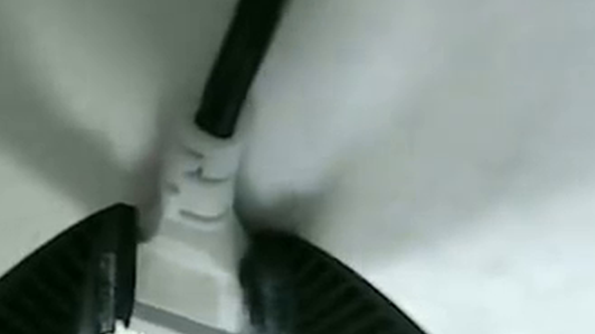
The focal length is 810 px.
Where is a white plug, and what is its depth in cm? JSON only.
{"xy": [190, 300], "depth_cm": 12.6}
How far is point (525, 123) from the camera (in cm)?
9.2
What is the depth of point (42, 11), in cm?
10.1
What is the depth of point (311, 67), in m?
0.10
